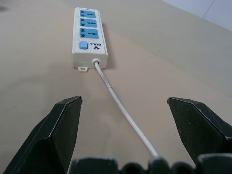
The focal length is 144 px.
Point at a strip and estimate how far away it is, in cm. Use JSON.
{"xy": [88, 34], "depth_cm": 25.3}
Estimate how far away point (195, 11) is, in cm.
54.1
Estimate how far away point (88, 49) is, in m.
0.23
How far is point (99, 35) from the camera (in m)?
0.26
